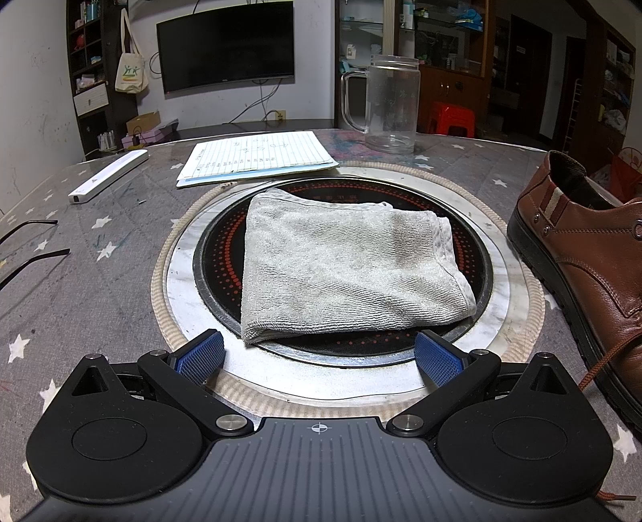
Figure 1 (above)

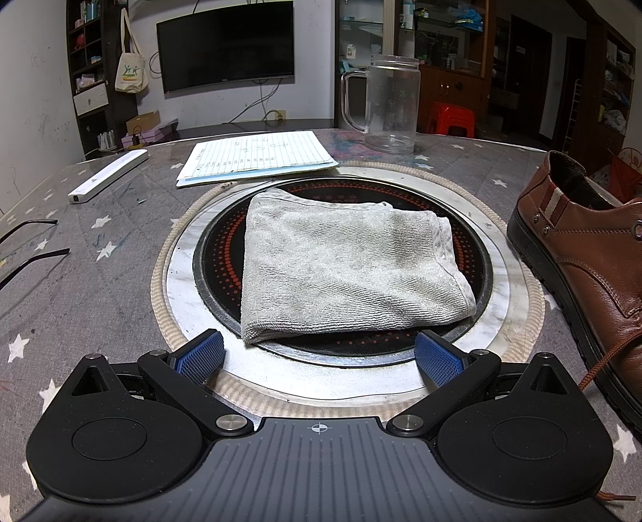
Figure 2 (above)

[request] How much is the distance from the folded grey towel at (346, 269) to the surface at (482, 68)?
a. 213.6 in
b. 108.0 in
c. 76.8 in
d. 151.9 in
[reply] b.
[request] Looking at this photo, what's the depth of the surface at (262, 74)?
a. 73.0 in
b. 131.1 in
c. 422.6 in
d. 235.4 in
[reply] a.
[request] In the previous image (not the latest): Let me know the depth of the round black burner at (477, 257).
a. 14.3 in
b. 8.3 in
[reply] b.
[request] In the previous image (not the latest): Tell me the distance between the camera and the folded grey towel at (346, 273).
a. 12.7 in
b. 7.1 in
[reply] b.
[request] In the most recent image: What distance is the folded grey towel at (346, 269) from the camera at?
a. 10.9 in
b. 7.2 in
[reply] b.
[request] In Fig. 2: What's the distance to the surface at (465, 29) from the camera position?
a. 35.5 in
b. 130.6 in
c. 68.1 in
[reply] c.
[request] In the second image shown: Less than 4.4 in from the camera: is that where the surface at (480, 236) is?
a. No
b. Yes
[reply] a.
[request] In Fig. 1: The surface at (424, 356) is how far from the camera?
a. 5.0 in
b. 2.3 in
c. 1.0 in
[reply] a.
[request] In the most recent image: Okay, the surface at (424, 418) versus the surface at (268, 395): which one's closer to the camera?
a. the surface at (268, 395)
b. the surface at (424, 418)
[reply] b.
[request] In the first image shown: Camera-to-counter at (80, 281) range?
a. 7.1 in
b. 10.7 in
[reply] a.
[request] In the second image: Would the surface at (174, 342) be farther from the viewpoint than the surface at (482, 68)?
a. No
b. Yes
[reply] a.
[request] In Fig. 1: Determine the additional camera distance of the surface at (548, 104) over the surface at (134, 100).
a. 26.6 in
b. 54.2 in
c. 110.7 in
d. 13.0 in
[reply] b.
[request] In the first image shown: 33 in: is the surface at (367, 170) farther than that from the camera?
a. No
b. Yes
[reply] a.
